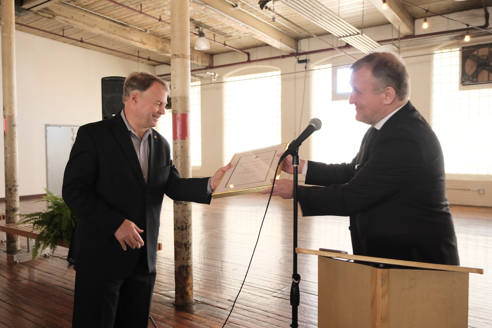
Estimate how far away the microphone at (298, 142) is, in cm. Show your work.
Edge pixels: (278, 162), (321, 123)
Actual span parallel to the image plane: about 27.5 cm
Span in pixels = sqrt((321 - 278)^2 + (162 - 123)^2) = 58 px
Focal length: about 340 px
Distance = focal length * actual span / span in pixels = 340 * 27.5 / 58 = 161.2 cm
